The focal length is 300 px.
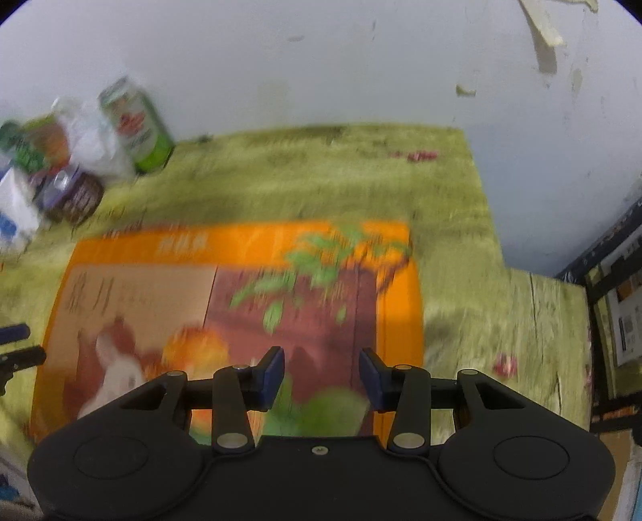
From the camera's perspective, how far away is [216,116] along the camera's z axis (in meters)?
0.39

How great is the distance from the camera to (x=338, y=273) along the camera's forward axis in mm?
224

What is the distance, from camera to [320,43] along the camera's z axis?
0.28 metres

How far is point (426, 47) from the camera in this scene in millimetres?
268

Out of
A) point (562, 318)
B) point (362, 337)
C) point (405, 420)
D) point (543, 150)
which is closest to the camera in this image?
point (405, 420)

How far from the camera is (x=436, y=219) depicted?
0.30 meters

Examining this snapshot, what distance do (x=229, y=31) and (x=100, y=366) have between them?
16.02 inches

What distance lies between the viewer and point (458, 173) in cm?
33.3

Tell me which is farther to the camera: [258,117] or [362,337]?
[258,117]

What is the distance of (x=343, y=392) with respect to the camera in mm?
183

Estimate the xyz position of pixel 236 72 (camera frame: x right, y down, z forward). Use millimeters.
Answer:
(-116, -283, 324)

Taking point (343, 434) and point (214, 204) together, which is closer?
point (343, 434)

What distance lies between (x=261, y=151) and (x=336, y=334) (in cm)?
30.7

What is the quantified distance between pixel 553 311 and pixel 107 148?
925 mm

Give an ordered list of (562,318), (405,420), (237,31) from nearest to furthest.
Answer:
(405,420) < (237,31) < (562,318)

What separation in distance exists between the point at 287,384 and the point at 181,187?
33.2 cm

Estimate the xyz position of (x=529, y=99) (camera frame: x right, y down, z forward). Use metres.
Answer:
(0.295, -0.256, 0.289)

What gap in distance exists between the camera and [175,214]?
0.36 meters

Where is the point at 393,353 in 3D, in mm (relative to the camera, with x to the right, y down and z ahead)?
(47, 48, 189)

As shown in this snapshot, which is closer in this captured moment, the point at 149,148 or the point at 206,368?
the point at 206,368

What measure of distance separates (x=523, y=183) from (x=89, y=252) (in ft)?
2.21

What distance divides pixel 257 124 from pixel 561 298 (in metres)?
0.74

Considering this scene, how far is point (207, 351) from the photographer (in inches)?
8.27
